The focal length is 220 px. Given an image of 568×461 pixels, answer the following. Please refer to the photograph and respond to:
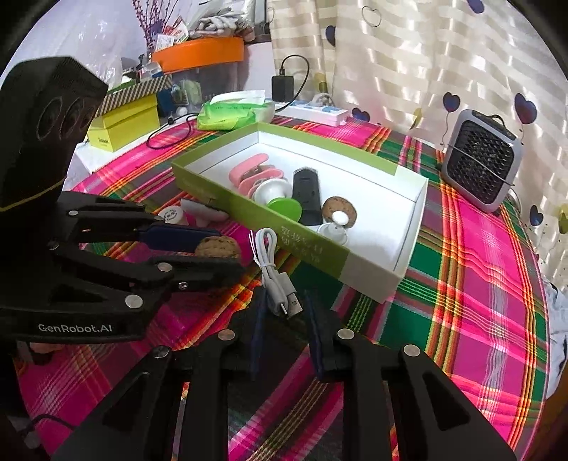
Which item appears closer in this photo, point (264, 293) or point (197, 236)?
point (264, 293)

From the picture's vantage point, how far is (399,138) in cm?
38.2

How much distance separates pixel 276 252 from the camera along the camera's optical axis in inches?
6.69

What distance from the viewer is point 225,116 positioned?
0.361 metres

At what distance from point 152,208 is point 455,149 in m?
0.405

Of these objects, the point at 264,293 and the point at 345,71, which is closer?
the point at 264,293

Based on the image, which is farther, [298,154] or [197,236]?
[298,154]

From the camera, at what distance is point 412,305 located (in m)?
0.136

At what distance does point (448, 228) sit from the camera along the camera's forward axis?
19.4 centimetres

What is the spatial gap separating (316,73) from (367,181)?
1.186 ft

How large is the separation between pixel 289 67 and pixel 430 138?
38.4cm

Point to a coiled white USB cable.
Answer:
(273,273)

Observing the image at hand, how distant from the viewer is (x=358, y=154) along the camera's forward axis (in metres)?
0.227

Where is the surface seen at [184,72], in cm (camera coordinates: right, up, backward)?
(-25.4, 42.8, -40.1)

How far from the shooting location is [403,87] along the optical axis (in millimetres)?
325

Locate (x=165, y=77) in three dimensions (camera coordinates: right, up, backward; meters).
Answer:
(-0.277, 0.378, -0.352)

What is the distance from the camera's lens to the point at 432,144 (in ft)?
1.232

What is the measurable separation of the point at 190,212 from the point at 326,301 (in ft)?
0.416
